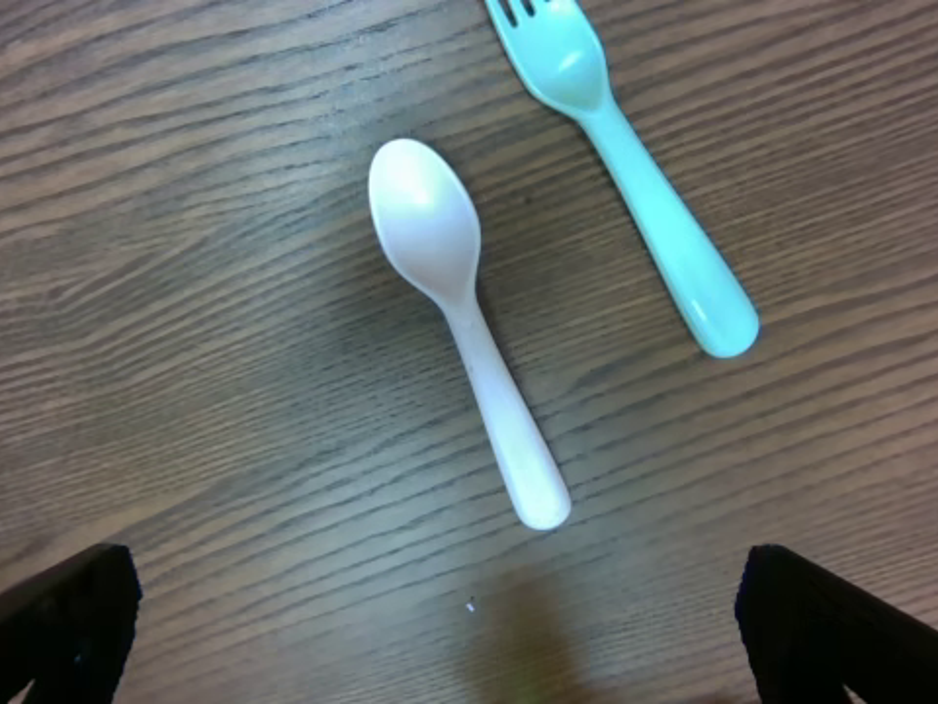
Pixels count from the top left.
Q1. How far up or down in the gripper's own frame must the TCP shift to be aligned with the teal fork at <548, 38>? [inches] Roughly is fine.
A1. Shift 3 inches up.

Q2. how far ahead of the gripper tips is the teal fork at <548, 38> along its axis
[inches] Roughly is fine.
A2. Approximately 6 inches.

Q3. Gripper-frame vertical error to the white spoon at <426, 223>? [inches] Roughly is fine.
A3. The gripper should go 1 inch up.

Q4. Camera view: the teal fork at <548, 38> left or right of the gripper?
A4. Right!

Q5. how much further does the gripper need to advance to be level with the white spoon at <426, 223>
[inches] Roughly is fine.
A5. That'd be 5 inches.

